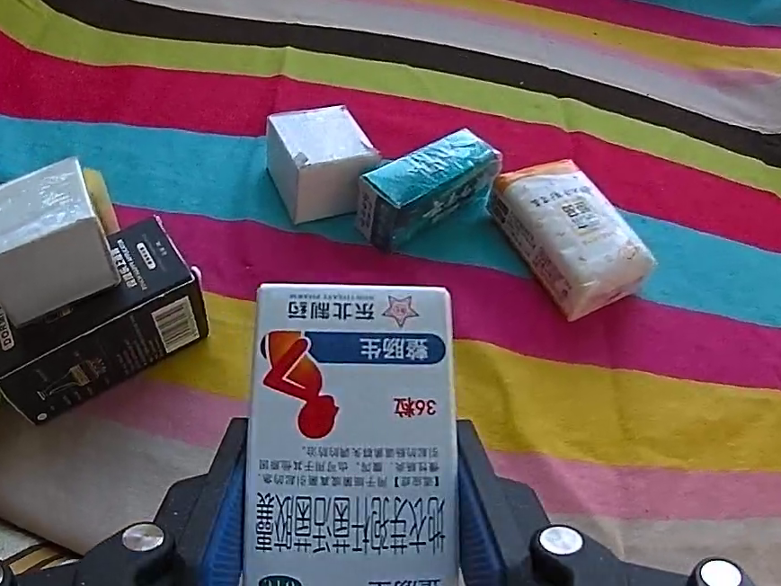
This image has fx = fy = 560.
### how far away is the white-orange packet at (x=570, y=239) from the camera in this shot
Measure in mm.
The camera is 230 mm from the white-orange packet at (x=570, y=239).

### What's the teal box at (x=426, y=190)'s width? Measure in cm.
Maybe 3.4 cm.

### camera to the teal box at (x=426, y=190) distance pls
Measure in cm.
Its depth is about 23.6 cm.

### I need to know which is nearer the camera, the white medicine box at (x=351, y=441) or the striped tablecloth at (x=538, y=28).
It looks like the white medicine box is nearer.

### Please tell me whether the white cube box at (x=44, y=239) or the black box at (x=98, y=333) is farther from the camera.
My answer is the black box.

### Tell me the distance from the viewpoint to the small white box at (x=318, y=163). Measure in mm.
About 237 mm from the camera.

